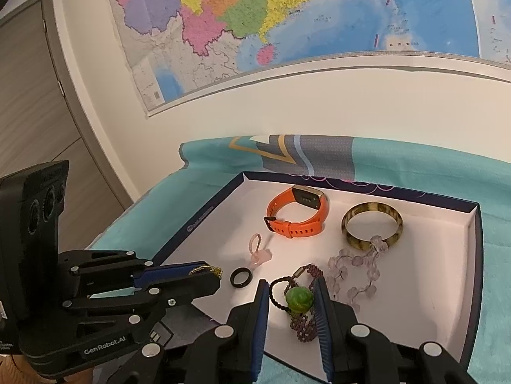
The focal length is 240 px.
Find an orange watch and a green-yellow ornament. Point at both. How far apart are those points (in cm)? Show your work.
Orange watch: at (304, 195), depth ≈ 26.8 cm
Green-yellow ornament: at (300, 298), depth ≈ 12.0 cm
Gap in the image plane ≈ 7.3 cm
Depth gap = 26.8 − 12.0 = 14.8 cm
Distance = √(gap in the image plane² + depth gap²) = √(7.3² + 14.8²) = 16.5 cm
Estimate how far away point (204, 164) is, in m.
0.49
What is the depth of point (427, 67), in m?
0.18
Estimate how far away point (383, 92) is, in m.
0.24
